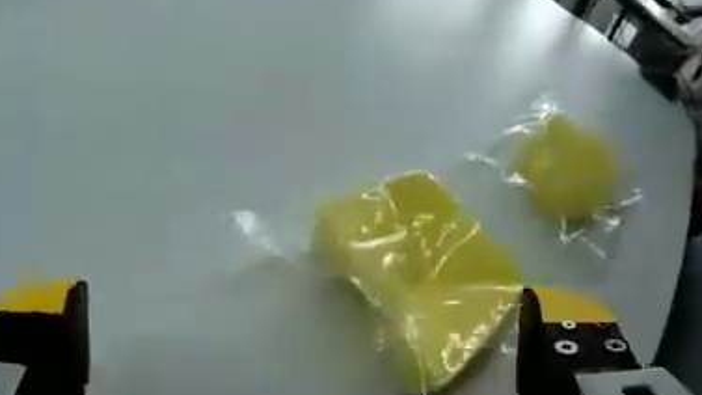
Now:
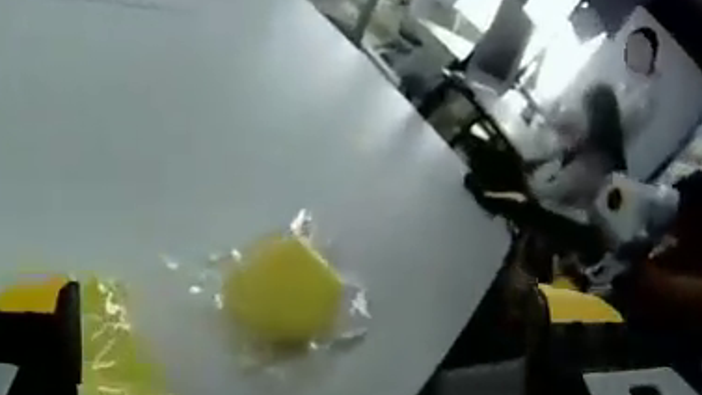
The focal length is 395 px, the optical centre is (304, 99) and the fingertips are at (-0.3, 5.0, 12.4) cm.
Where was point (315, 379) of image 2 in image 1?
[614, 247]
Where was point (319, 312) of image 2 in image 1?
[606, 172]
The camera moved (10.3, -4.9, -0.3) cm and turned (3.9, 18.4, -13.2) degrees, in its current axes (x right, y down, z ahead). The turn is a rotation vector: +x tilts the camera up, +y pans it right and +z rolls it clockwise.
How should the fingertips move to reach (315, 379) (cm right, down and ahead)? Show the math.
Match in image 1: (614, 247)
Lens distortion: too large to triangulate
Depth by eye ≈ 24.1 cm
Right of the camera ≈ 0.8 cm
Down from the camera ≈ 20.9 cm
From the fingertips = (right, down, depth) − fingertips = (0.8, 20.9, 24.1) − (-0.3, 5.0, 12.4) = (1.1, 15.9, 11.7) cm
If I closed now, would that point be between the fingertips? no
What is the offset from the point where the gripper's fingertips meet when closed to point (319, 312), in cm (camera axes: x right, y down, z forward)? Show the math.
Match in image 1: (606, 172)
Lens distortion: too large to triangulate
Depth by eye ≈ 26.0 cm
Right of the camera ≈ 1.1 cm
Down from the camera ≈ 15.6 cm
From the fingertips = (right, down, depth) − fingertips = (1.1, 15.6, 26.0) − (-0.3, 5.0, 12.4) = (1.4, 10.6, 13.6) cm
If I closed now, would that point be between the fingertips? no
